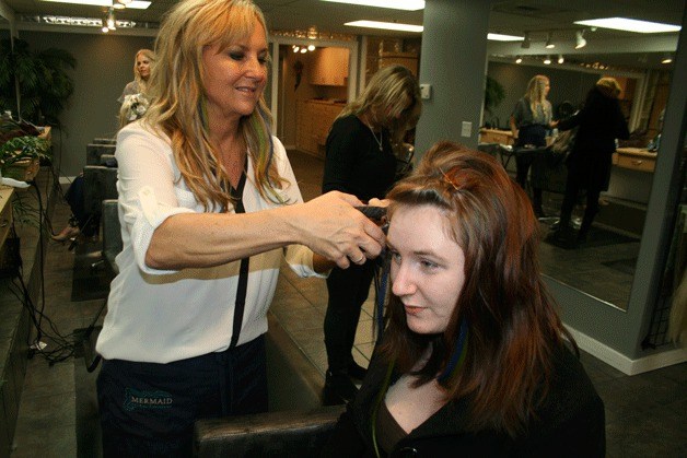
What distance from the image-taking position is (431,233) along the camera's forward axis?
96cm

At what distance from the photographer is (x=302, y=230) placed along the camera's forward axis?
3.00ft

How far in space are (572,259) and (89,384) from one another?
2787 mm

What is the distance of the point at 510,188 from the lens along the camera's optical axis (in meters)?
0.98

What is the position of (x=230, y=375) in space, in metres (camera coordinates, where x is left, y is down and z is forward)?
(0.26, 0.33, 1.26)

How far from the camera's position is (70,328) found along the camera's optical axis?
3477 mm

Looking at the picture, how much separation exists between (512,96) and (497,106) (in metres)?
0.14

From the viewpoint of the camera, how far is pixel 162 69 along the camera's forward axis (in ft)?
3.69

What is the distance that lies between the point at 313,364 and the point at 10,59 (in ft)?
21.7

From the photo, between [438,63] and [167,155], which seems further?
[438,63]

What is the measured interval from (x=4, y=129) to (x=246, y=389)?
3449 millimetres

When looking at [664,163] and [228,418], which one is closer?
[228,418]

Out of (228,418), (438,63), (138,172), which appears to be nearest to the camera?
(138,172)

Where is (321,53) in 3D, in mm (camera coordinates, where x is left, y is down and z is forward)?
(488, -3836, 12023)

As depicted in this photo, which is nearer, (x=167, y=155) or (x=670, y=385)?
(x=167, y=155)

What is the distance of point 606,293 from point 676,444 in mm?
932

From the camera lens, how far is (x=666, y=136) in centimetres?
276

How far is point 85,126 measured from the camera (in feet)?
28.2

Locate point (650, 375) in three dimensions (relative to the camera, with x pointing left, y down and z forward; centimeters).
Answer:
(-173, 83, 312)

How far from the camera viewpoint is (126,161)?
1043mm

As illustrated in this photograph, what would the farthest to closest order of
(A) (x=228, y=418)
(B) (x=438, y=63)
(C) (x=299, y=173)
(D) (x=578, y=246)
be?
(C) (x=299, y=173), (B) (x=438, y=63), (D) (x=578, y=246), (A) (x=228, y=418)

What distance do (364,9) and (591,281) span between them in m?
4.53

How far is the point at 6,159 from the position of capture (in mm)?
2928
